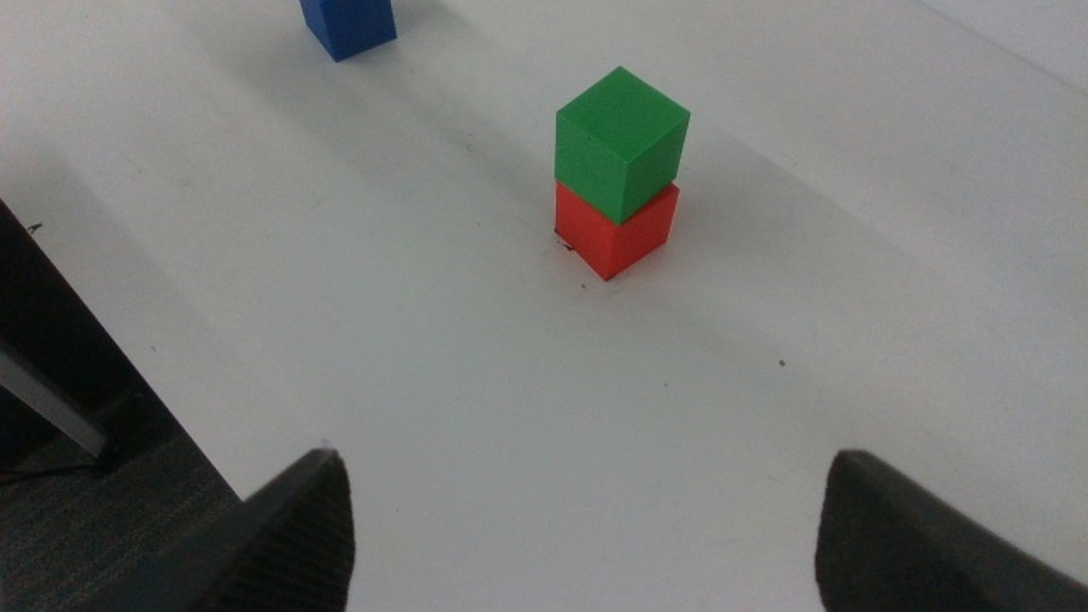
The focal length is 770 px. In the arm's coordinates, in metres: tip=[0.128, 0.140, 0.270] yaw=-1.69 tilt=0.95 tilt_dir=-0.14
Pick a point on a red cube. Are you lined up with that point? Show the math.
Red cube: pixel (609, 245)
Spot straight below the gripper: below the picture
Gap right in the picture ≈ 0.038 m
Gap up in the picture ≈ 0.232 m
Picture right, in the arm's axes = (cos(yaw), sin(yaw)) = (cos(-1.69), sin(-1.69)) = (-0.119, -0.993)
Picture up, in the arm's axes = (-sin(yaw), cos(yaw)) = (0.993, -0.119)
Move = gap right × picture right + gap up × picture up = 0.038 × (-0.119, -0.993) + 0.232 × (0.993, -0.119) = (0.226, -0.065) m
New position = tip + move = (0.128, 0.140) + (0.226, -0.065) = (0.354, 0.075) m
Distance to move = √(0.226² + (-0.065)²) = 0.235 m
Lined up (within 0.02 m)? 0.235 ≥ 0.02, so no
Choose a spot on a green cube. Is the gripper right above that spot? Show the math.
Green cube: pixel (621, 124)
Spot straight below the gripper: below the picture
Gap right in the picture ≈ 0.036 m
Gap up in the picture ≈ 0.248 m
Picture right, in the arm's axes = (cos(yaw), sin(yaw)) = (cos(-1.69), sin(-1.69)) = (-0.119, -0.993)
Picture up, in the arm's axes = (-sin(yaw), cos(yaw)) = (0.993, -0.119)
Move = gap right × picture right + gap up × picture up = 0.036 × (-0.119, -0.993) + 0.248 × (0.993, -0.119) = (0.242, -0.065) m
New position = tip + move = (0.128, 0.140) + (0.242, -0.065) = (0.370, 0.075) m
Distance to move = √(0.242² + (-0.065)²) = 0.251 m
Lined up (within 0.02 m)? 0.251 ≥ 0.02, so no
